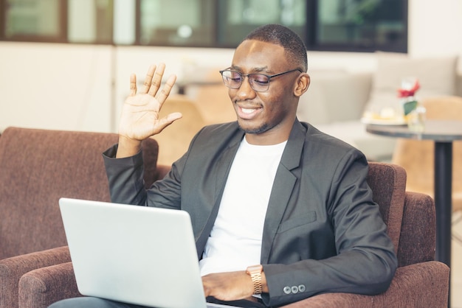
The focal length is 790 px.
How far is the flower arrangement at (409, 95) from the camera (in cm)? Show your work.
Edge pixels: (407, 79), (405, 116)
Physical span ~ 19.4 cm
Span in pixels = sqrt((407 - 405)**2 + (116 - 79)**2) = 37 px
Distance = focal length * physical span / span in pixels = 790 * 19.4 / 37 = 414.2 cm
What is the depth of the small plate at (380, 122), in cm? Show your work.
Edge pixels: (361, 121), (405, 121)
Physical span ~ 23.3 cm
Span in pixels = 405 - 361 = 44 px
Distance = focal length * physical span / span in pixels = 790 * 23.3 / 44 = 418.3 cm
